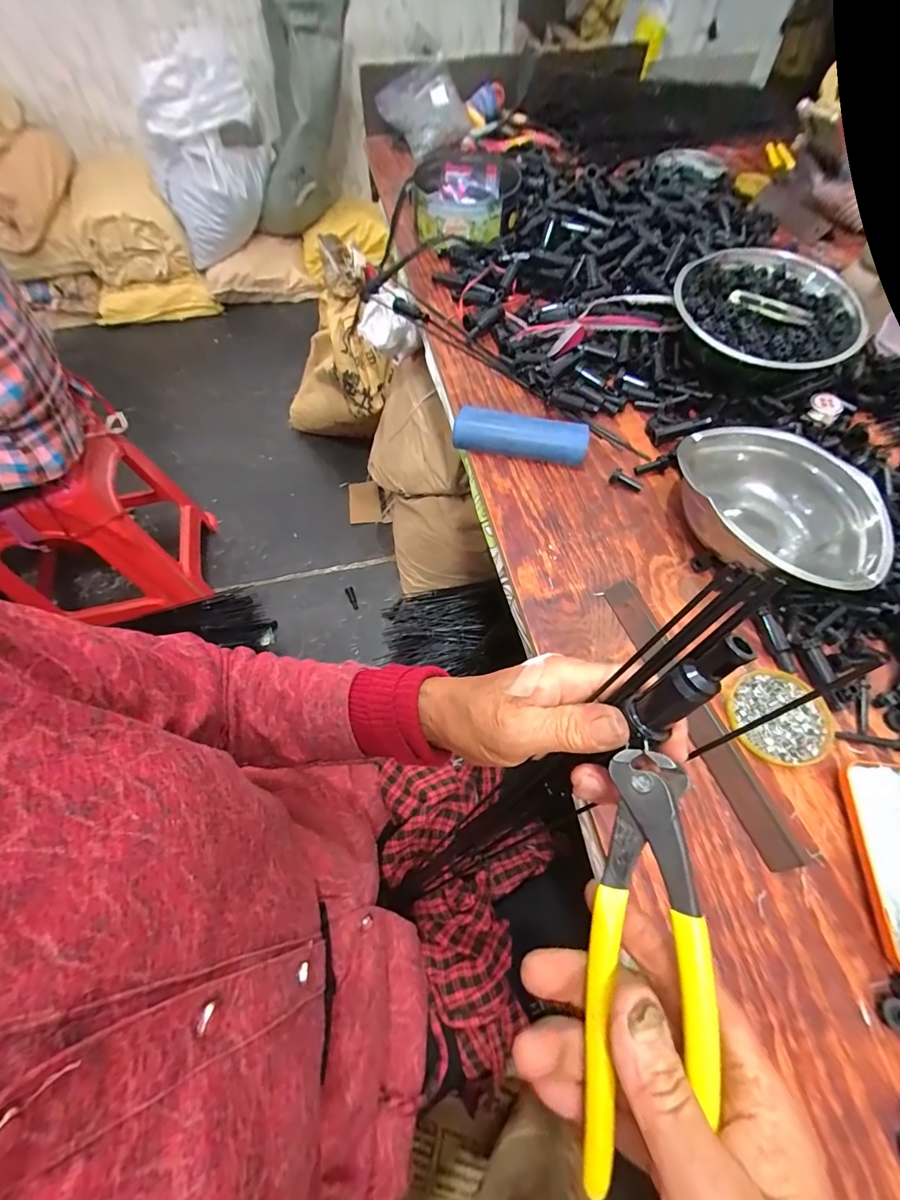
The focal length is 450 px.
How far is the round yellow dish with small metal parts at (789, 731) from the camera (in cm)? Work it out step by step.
Edge pixels: (727, 717), (833, 718)
Real span ≈ 9.6 cm
Span in pixels = sqrt((833 - 727)^2 + (718 - 717)^2) = 106 px
Distance from the camera = focal length * real span / span in pixels = 450 * 9.6 / 106 = 40.8 cm
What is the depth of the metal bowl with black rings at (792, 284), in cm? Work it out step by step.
Edge pixels: (679, 317), (866, 317)
Real span ≈ 24.6 cm
Span in pixels = 866 - 679 = 187 px
Distance from the camera = focal length * real span / span in pixels = 450 * 24.6 / 187 = 59.2 cm
